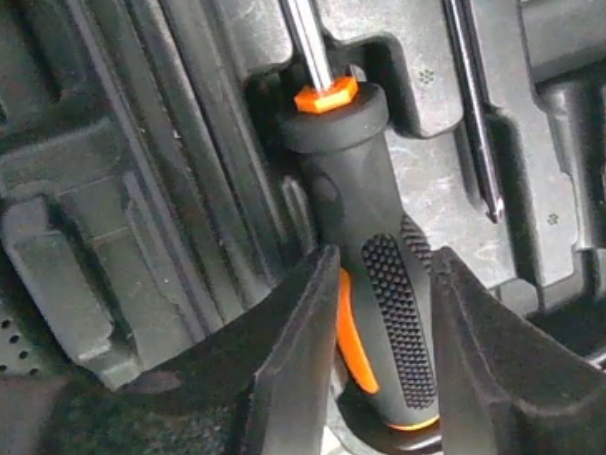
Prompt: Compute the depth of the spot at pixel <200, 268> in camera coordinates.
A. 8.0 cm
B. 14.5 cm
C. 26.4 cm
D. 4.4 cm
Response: B.

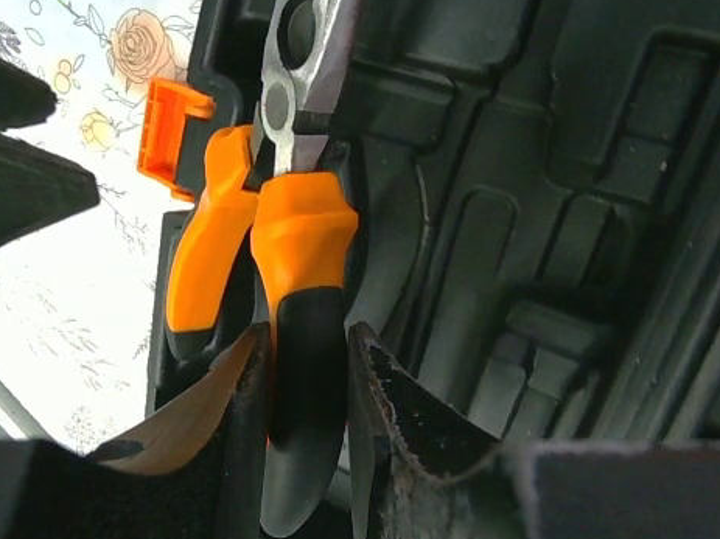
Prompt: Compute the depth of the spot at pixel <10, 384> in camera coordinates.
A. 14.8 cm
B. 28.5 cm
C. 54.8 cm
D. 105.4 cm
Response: B.

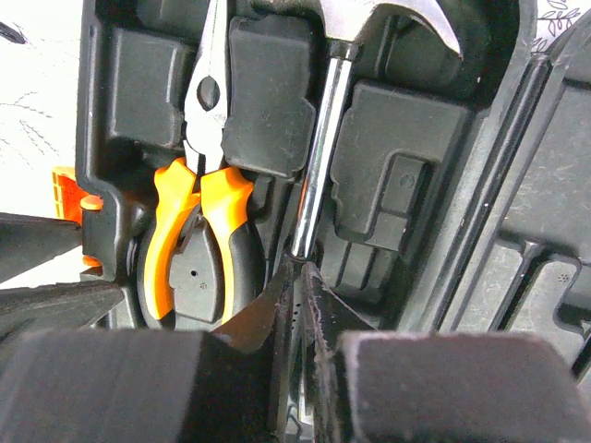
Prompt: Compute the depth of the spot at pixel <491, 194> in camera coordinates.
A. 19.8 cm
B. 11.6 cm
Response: B.

